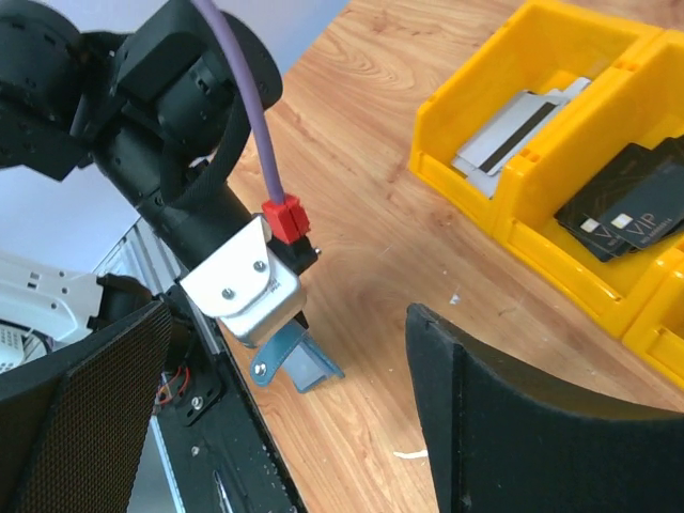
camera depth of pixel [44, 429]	7.4 cm
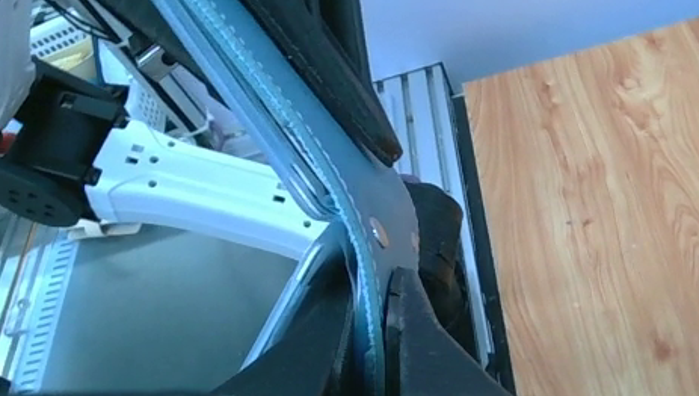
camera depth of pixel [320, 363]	8.9 cm
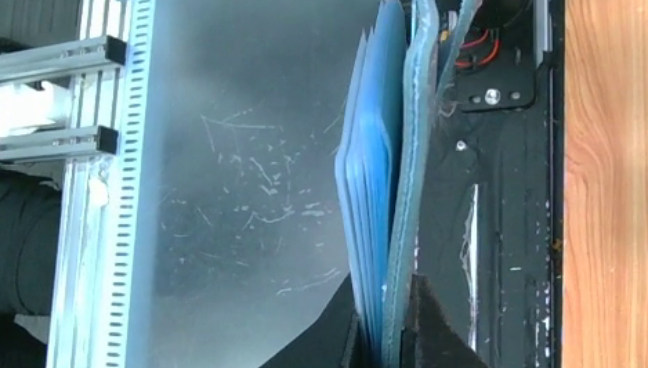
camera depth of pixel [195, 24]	71.8 cm
